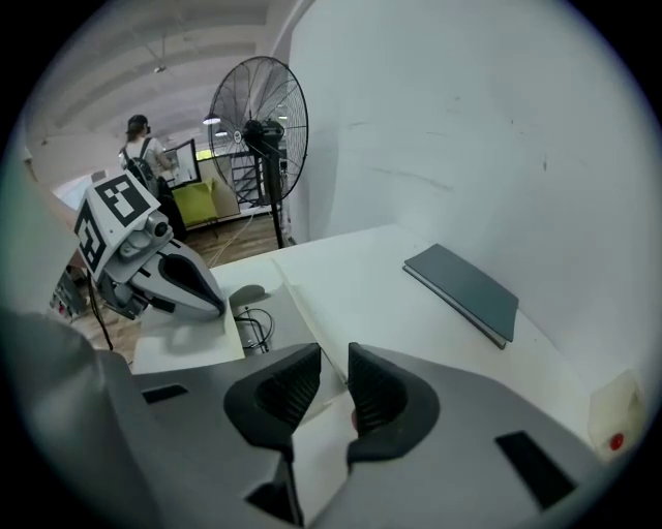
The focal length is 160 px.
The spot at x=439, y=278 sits 24 cm from the camera.
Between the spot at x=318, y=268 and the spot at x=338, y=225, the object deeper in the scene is the spot at x=338, y=225.
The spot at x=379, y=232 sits 39 cm from the camera.
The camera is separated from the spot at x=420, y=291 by 23 cm.
